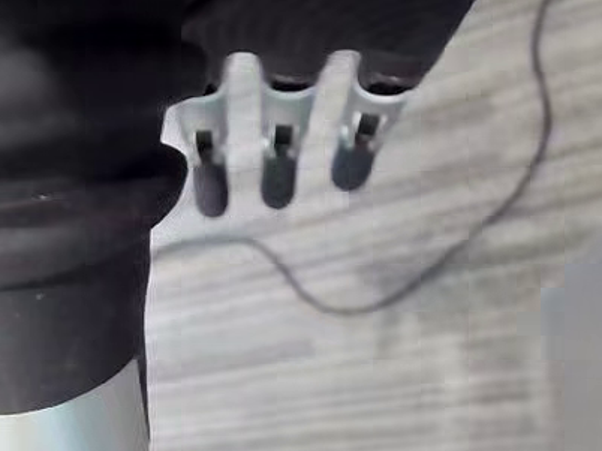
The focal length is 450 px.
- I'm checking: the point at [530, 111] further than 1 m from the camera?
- no
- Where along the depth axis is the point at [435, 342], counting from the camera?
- approx. 0.513 m
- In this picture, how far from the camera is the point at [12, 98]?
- approx. 0.046 m
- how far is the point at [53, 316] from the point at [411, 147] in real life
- approx. 0.529 m
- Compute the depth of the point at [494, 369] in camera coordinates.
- approx. 0.494 m
